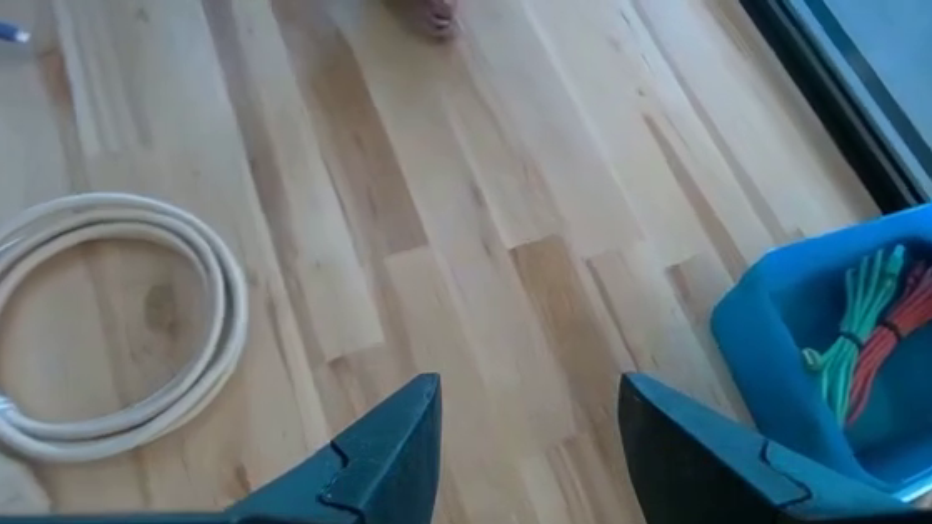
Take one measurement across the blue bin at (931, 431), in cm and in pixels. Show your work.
Physical size ≈ 14.0 cm
Opposite edges: (850, 228), (928, 487)
Size in the image = sqrt((928 - 850)^2 + (487 - 228)^2) = 270 px
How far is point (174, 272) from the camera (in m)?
0.307
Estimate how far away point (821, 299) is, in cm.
34.7
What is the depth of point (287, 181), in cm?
33.6
